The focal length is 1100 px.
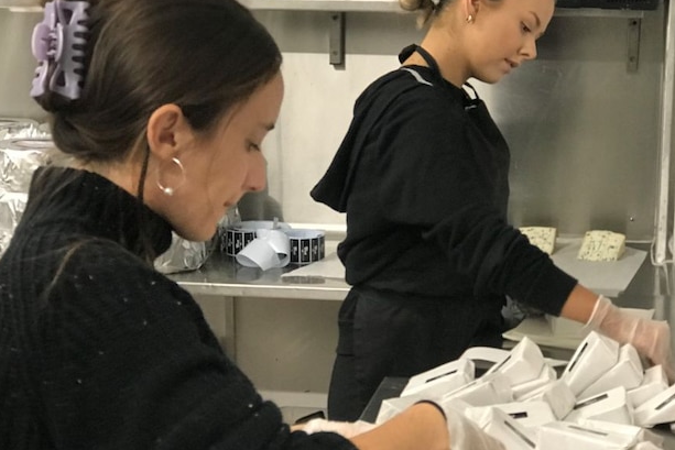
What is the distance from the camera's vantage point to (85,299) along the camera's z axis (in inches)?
31.4

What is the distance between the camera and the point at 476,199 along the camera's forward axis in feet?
5.14

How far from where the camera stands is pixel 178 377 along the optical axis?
79 centimetres

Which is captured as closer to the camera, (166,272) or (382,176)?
(382,176)

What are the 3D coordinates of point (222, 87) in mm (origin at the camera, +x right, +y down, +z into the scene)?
(-91, -110, 878)

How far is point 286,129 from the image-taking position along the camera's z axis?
105 inches

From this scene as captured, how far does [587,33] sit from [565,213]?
1.37ft

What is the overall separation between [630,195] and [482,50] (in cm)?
93

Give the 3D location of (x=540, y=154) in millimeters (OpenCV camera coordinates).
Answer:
(471, -164, 2557)

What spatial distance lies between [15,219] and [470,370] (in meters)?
1.36

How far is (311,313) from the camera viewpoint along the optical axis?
2.71 meters

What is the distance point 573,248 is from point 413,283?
94 cm

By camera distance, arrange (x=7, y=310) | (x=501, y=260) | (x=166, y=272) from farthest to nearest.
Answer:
(x=166, y=272) → (x=501, y=260) → (x=7, y=310)

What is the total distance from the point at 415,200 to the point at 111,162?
2.43 feet

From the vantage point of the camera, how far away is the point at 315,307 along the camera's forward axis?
8.88 ft

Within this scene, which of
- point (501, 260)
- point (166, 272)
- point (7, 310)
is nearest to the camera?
point (7, 310)

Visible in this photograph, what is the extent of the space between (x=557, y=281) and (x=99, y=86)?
871mm

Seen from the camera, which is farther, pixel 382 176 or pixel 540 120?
pixel 540 120

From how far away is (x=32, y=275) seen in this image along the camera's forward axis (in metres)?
0.81

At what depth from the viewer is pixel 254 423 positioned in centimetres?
81

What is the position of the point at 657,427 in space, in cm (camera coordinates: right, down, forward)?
(36, 23, 125)

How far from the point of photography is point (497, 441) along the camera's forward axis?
1031 mm
